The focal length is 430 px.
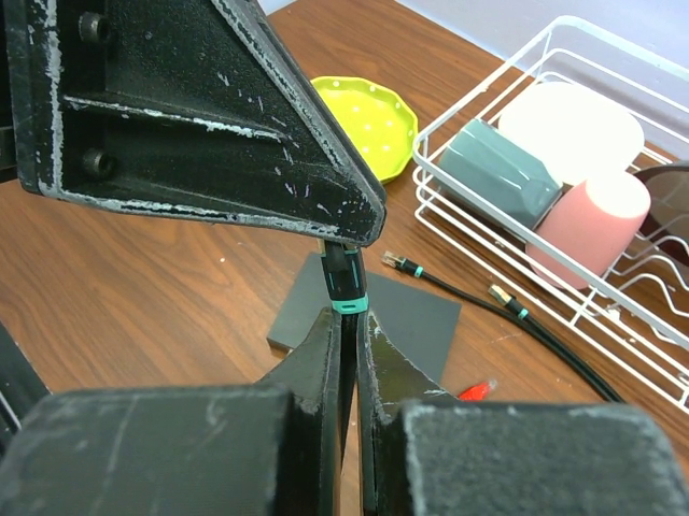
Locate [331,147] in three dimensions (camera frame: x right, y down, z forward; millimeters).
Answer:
(-6, -29, 106)

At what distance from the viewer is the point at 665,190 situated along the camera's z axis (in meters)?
0.369

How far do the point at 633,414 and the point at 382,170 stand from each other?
0.486 meters

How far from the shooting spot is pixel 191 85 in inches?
3.88

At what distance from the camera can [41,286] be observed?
427 mm

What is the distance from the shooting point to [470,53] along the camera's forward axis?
2.082 feet

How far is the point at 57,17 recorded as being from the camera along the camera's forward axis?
0.083 m

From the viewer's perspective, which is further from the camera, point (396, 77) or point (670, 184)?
point (396, 77)

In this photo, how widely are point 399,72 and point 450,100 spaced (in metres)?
0.087

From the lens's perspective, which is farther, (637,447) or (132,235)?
(132,235)

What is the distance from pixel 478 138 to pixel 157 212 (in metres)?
0.368

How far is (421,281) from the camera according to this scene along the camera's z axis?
44.3 cm

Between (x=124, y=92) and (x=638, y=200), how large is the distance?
0.373 metres

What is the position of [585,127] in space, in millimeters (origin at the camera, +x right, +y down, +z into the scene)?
(262, -155, 474)

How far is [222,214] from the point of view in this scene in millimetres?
108

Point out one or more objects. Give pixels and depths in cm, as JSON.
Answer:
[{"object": "switch", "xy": [409, 312], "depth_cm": 39.9}, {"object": "plug", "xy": [346, 282], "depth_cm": 12.9}]

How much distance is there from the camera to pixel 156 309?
1.373 ft
